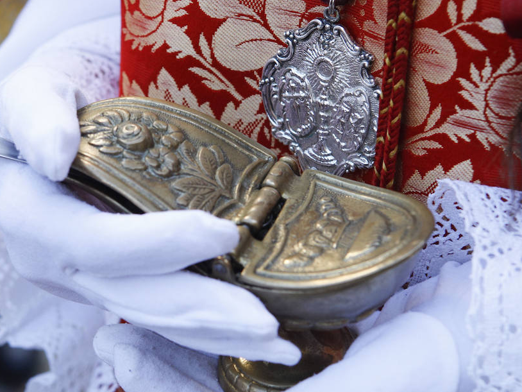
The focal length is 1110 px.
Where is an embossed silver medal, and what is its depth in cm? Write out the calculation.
Position in the image: (323, 96)
Edge pixels: (309, 24), (337, 174)
Size in the image = √((337 - 309)² + (174 - 24)²) = 153 px
Physical size ≈ 7.2 cm
Depth = focal length · physical size / size in the image = 1110 · 7.2 / 153 = 52.2 cm
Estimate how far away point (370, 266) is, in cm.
45.3
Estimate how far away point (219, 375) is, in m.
0.55
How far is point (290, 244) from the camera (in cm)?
47.2
